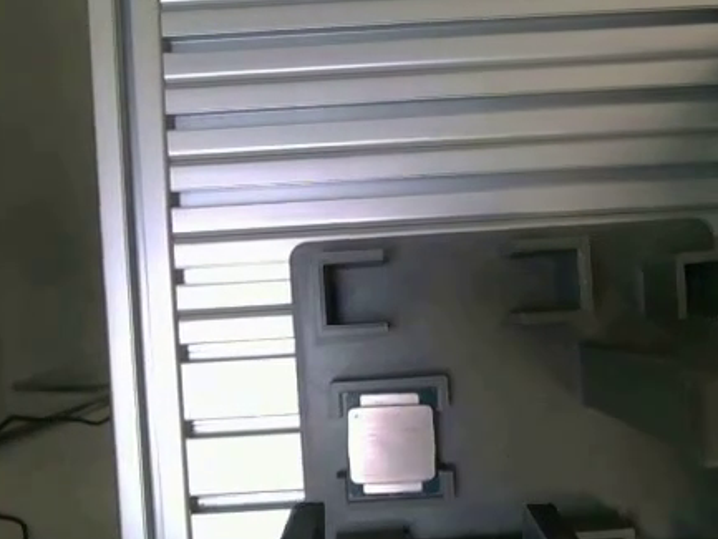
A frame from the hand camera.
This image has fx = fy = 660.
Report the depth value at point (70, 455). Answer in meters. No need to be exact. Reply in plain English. The depth of point (70, 455) is 1.12 m.
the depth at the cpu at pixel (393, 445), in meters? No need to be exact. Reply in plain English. From where the picture was taken, the cpu at pixel (393, 445) is about 0.30 m away.
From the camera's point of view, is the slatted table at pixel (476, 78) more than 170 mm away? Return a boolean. true
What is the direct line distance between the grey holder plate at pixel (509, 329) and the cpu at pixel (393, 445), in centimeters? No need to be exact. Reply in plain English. A string stretched from the grey holder plate at pixel (509, 329) to the cpu at pixel (393, 445) would measure 8 cm.
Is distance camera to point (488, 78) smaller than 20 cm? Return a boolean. false
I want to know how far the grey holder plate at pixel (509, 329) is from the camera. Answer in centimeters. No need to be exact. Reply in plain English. In this image, the depth of the grey holder plate at pixel (509, 329) is roughly 32 cm.
